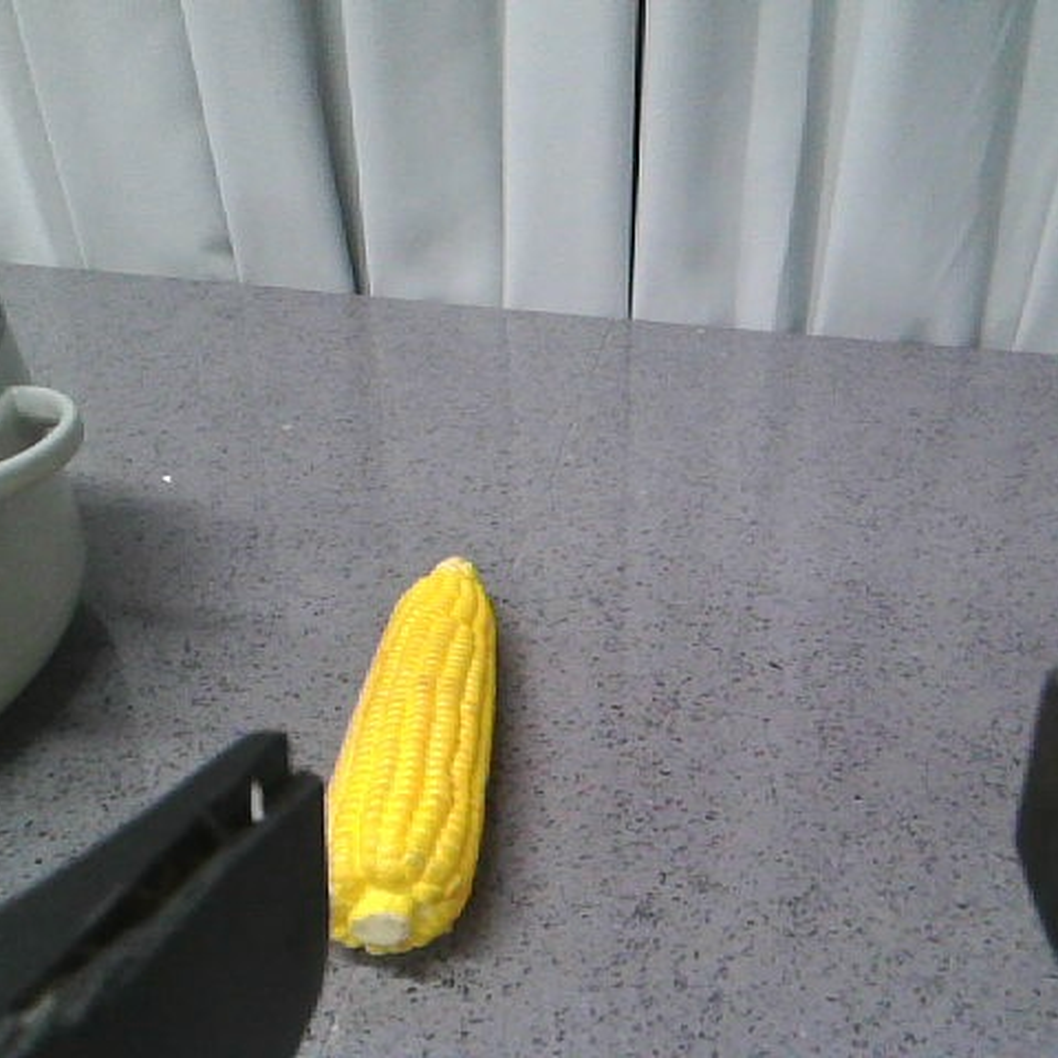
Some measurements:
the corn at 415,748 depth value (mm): 343
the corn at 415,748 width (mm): 48
